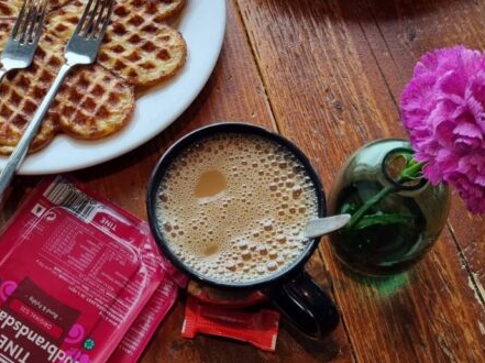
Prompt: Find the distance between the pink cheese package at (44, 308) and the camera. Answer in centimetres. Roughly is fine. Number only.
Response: 66

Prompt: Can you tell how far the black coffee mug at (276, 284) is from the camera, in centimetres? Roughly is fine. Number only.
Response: 62

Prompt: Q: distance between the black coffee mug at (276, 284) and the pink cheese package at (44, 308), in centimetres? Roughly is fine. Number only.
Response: 13

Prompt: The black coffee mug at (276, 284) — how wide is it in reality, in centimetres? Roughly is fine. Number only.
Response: 8

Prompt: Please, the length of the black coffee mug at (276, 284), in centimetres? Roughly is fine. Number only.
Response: 13

